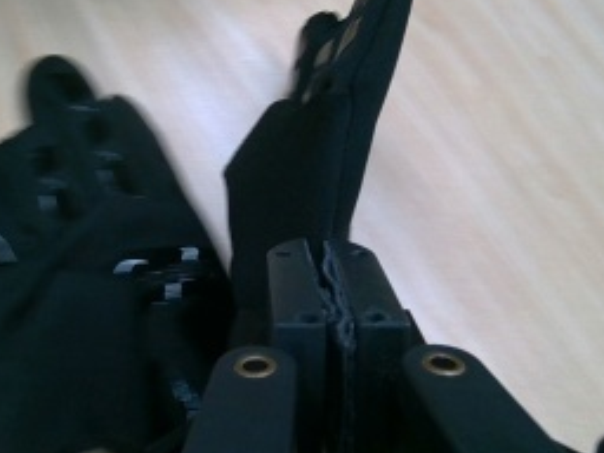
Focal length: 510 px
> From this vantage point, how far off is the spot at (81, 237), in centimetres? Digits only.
18.3
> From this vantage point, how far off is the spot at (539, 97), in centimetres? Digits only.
31.2
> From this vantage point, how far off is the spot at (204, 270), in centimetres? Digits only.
19.1
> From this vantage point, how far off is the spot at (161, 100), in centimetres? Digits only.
23.5
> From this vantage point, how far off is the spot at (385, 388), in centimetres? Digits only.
7.7
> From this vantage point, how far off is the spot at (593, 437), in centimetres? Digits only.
22.4
